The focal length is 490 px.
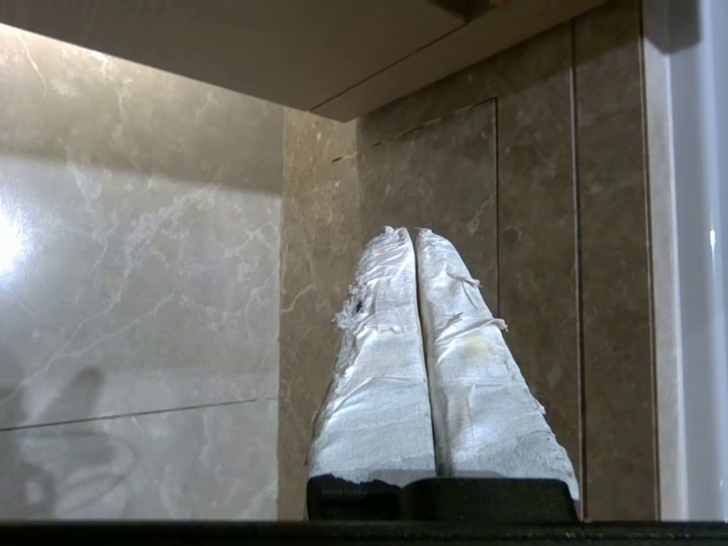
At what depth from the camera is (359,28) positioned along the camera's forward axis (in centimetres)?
45.4

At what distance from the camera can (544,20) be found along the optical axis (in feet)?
1.404

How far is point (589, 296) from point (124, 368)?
0.600 m

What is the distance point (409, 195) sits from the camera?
0.594 m

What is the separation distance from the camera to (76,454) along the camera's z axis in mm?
637

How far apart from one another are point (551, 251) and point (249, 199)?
52.7 centimetres

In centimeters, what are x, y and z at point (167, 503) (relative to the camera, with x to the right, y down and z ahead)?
(-28.5, 33.4, 70.4)

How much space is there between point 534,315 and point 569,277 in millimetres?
49

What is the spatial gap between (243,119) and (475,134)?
0.452 meters

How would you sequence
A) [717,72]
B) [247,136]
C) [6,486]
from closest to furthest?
[717,72], [6,486], [247,136]

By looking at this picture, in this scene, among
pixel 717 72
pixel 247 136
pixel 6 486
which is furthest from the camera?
pixel 247 136

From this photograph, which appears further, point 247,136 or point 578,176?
point 247,136

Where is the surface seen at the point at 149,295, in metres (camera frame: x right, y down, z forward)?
(-0.309, 0.032, 0.706)

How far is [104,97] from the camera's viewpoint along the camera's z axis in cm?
68.7

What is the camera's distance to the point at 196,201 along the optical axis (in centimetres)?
75.6

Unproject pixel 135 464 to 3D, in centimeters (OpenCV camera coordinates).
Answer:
(-32.0, 26.7, 68.1)

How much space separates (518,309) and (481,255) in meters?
0.070

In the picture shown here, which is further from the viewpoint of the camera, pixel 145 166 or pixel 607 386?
pixel 145 166

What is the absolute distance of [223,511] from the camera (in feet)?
2.472

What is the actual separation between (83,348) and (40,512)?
20.6 centimetres

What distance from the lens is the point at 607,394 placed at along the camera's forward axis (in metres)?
0.396

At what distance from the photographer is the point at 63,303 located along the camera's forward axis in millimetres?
638

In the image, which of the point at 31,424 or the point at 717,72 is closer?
the point at 717,72
